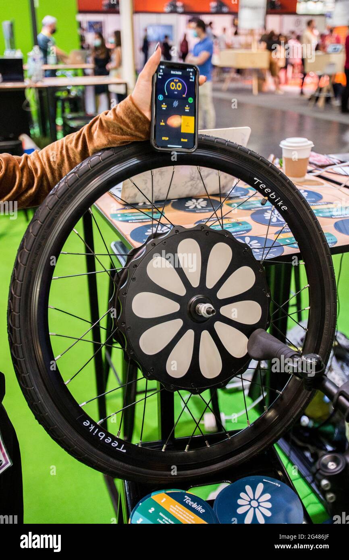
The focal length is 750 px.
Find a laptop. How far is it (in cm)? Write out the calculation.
Location: (181, 176)
Edges: (119, 202), (248, 140)
Span in pixels = √((248 − 119)² + (202 − 140)²) = 143 px
Physical span ≈ 34.1 cm
Depth = focal length × physical span / span in pixels = 750 × 34.1 / 143 = 178.8 cm
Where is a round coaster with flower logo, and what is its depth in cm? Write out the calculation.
Location: (258, 502)
Edges: (215, 502), (301, 504)
Span in pixels = √((301 − 215)² + (504 − 502)²) = 86 px
Physical span ≈ 14.6 cm
Depth = focal length × physical span / span in pixels = 750 × 14.6 / 86 = 127.3 cm
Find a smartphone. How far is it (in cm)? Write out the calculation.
Location: (175, 107)
Edges: (173, 150), (176, 63)
Span in pixels = √((176 − 173)² + (150 − 63)²) = 87 px
Physical span ≈ 13.5 cm
Depth = focal length × physical span / span in pixels = 750 × 13.5 / 87 = 116.4 cm
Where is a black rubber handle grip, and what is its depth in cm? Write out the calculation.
Location: (268, 347)
Edges: (248, 341), (300, 355)
Span in pixels = √((300 − 248)² + (355 − 341)²) = 54 px
Physical span ≈ 8.4 cm
Depth = focal length × physical span / span in pixels = 750 × 8.4 / 54 = 116.7 cm
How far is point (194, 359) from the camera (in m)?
1.205
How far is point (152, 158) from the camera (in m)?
1.167
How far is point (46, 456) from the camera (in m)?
1.892
